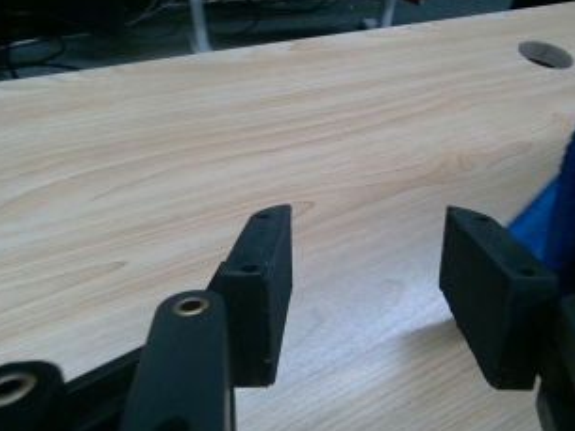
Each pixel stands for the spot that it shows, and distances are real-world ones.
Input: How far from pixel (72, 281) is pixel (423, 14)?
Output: 208.7 cm.
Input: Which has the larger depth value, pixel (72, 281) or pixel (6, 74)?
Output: Pixel (6, 74).
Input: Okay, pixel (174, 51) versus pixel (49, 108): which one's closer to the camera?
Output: Pixel (49, 108).
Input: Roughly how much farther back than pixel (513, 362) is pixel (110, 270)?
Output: 12.7 cm.
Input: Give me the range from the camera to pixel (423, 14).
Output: 187.8 cm.
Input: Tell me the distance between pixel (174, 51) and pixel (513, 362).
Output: 166.0 cm.
